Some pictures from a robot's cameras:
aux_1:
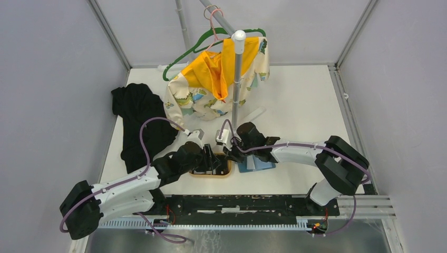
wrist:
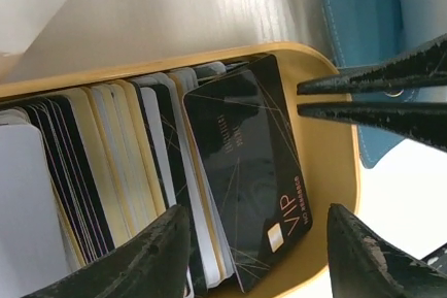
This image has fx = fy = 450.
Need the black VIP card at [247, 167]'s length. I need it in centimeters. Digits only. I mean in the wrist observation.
8.7
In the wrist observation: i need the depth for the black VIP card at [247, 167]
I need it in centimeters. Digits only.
17.8
